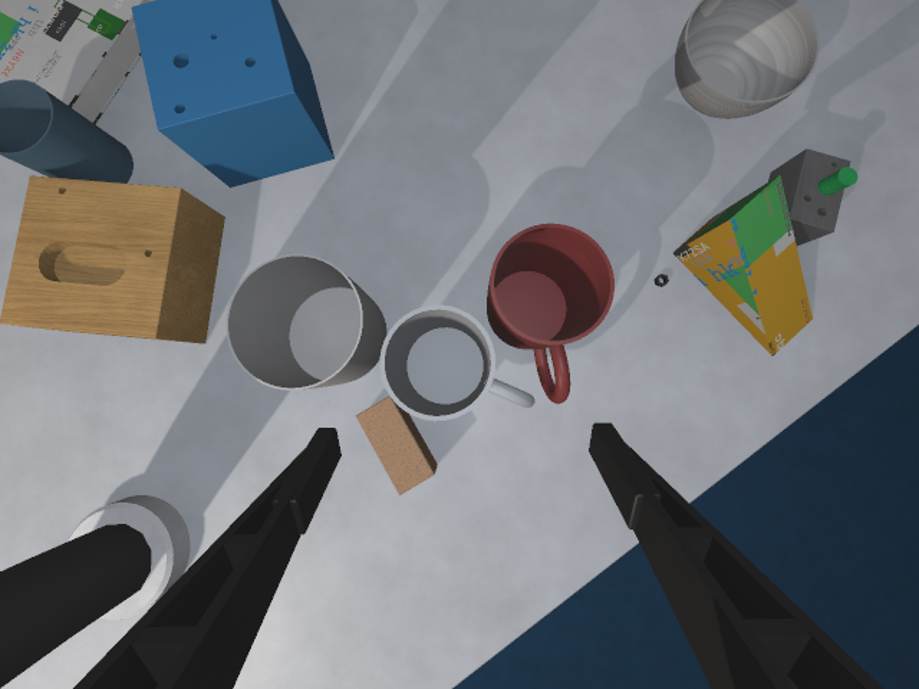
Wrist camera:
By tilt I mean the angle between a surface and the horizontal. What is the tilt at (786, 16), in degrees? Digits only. 80
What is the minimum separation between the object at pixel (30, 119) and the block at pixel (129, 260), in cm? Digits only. 0.8
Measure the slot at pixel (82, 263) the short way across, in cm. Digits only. 3.2
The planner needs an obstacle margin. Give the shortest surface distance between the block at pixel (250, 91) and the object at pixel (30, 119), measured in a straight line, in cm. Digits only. 8.2
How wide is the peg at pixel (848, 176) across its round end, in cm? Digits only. 1.5
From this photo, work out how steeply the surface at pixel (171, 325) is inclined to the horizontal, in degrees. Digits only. 90
